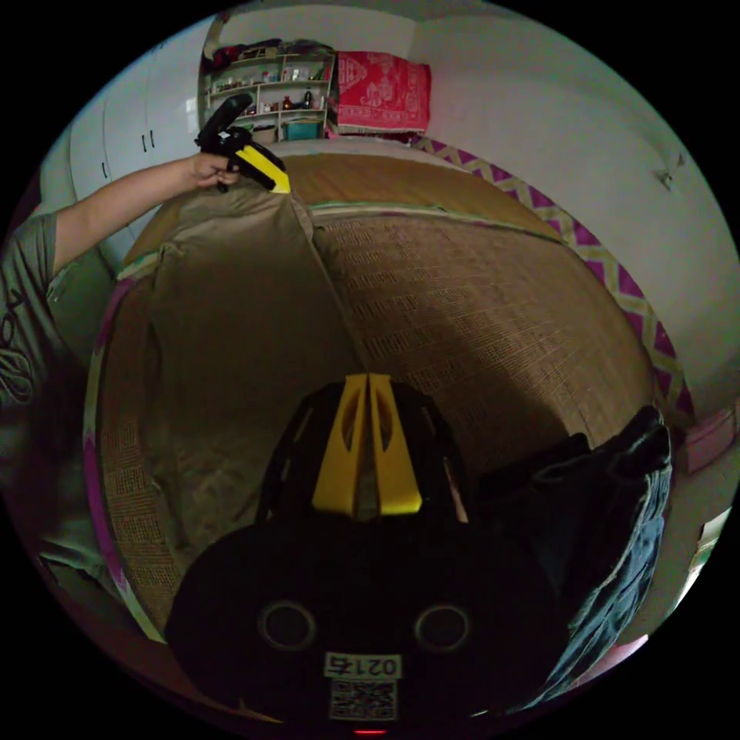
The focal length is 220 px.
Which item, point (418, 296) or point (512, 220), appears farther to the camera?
point (512, 220)

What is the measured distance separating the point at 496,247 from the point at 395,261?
0.375 metres

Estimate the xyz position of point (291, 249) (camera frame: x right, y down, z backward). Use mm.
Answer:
(-140, -221, -326)

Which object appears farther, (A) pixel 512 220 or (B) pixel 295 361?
(A) pixel 512 220

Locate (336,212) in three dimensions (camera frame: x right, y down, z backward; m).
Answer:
(-0.090, -0.409, -0.449)

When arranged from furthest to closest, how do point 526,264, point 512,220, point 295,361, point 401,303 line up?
point 512,220 > point 526,264 > point 401,303 > point 295,361

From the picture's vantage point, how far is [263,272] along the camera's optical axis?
0.293 meters

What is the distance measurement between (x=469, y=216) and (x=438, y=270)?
459 millimetres

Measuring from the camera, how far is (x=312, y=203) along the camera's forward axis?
1.530ft

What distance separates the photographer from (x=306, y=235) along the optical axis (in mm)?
340

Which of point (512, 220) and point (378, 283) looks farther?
point (512, 220)

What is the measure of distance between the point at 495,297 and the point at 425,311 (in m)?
0.181

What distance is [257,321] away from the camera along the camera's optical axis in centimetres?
25.2

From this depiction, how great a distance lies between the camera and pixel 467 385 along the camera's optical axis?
275 mm

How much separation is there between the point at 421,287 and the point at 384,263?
83 millimetres

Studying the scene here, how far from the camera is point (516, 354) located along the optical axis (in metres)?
0.315

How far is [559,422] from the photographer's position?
265 mm

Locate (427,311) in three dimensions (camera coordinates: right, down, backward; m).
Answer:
(0.086, -0.103, -0.325)

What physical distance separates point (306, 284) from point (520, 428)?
1.191 feet

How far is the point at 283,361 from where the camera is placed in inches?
9.25

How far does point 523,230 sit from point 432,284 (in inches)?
30.87

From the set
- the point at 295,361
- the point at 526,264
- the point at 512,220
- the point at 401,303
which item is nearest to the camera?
the point at 295,361

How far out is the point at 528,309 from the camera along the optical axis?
1.276 ft
